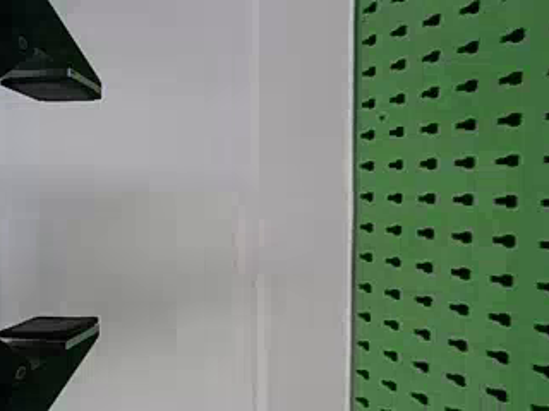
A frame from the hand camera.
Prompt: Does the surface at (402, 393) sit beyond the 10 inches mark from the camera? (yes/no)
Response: yes

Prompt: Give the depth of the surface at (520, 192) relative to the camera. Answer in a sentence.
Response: Seen from the camera, the surface at (520, 192) lies at a depth of 17.7 inches.

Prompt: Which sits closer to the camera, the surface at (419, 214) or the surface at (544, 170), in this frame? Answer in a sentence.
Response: Between the surface at (419, 214) and the surface at (544, 170), the one that comes first in depth is the surface at (544, 170).

